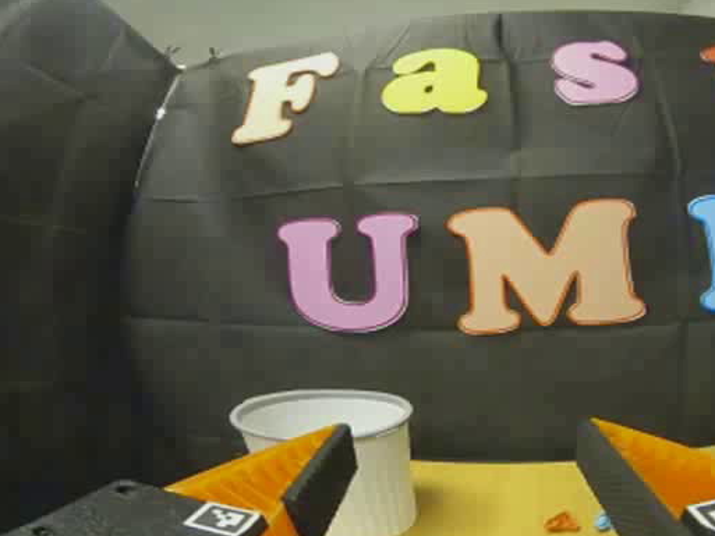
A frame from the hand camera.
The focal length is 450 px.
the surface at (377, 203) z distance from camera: 0.733 m
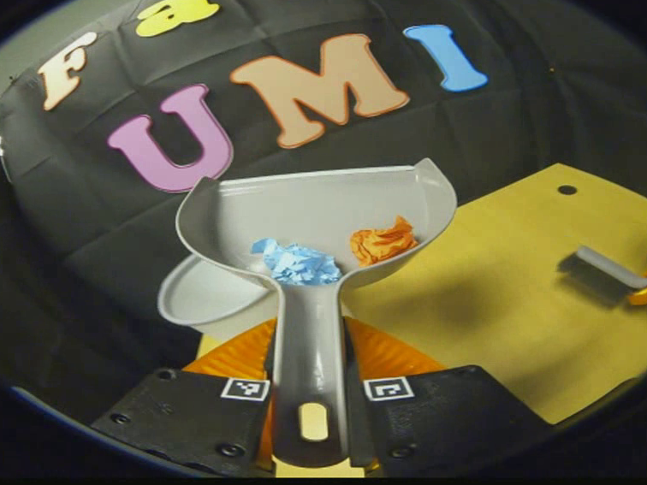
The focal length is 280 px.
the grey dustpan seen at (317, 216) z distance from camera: 0.198 m
